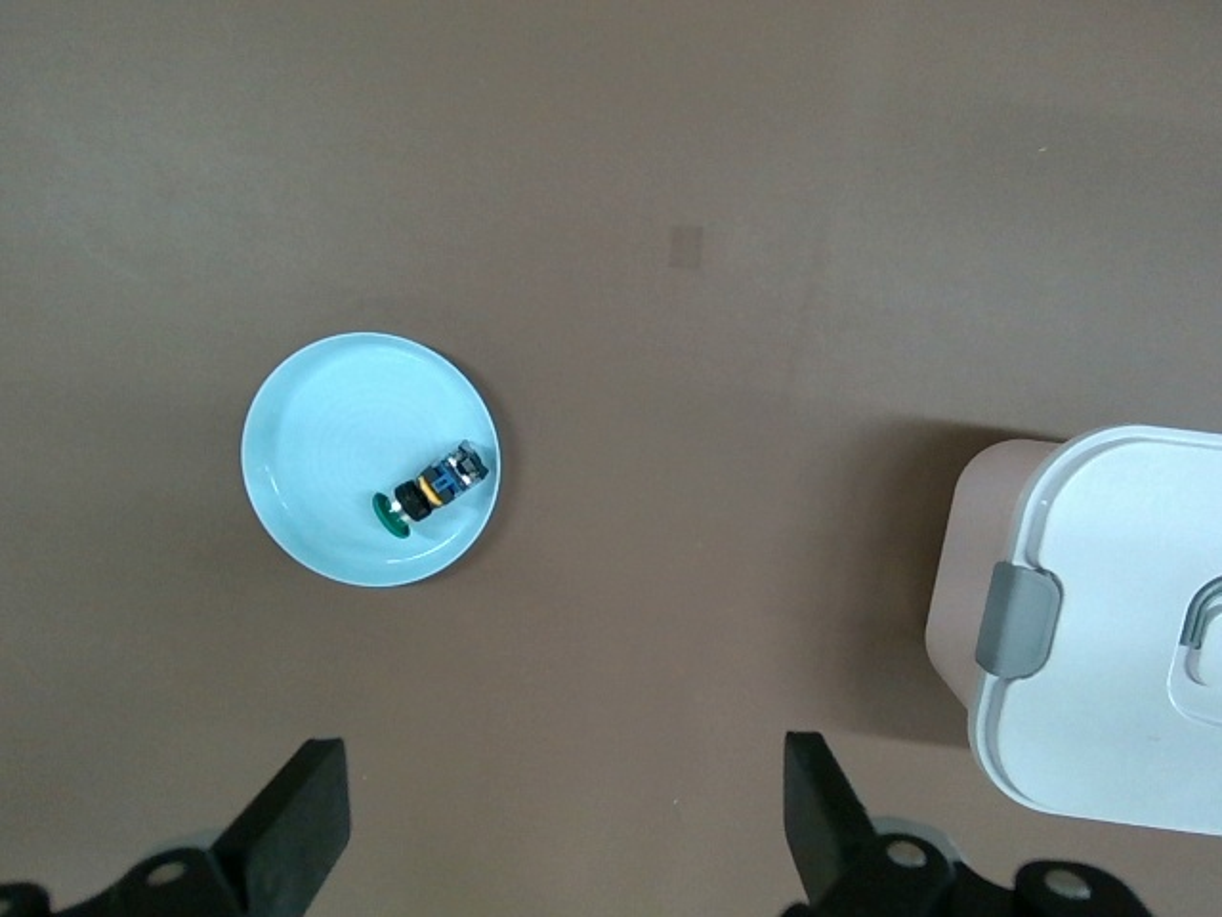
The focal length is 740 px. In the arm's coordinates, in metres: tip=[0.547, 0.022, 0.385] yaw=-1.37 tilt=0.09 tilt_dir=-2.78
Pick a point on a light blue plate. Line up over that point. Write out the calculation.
Light blue plate: pixel (358, 409)
Spot straight below the gripper: (595, 460)
Error right in the picture ~ -0.171 m
Error up in the picture ~ 0.043 m
Picture right, in the arm's axes = (cos(yaw), sin(yaw)) = (cos(-1.37), sin(-1.37)) = (0.199, -0.980)
Picture up, in the arm's axes = (-sin(yaw), cos(yaw)) = (0.980, 0.199)
Move = error right * picture right + error up * picture up = -0.171 * (0.199, -0.980) + 0.043 * (0.980, 0.199) = (0.008, 0.176) m
New position = tip + move = (0.547, 0.022) + (0.008, 0.176) = (0.555, 0.198) m
Distance to move = sqrt(0.008**2 + 0.176**2) = 0.176 m
Lined up before the move (within 0.02 m)? 0.176 >= 0.02, so no
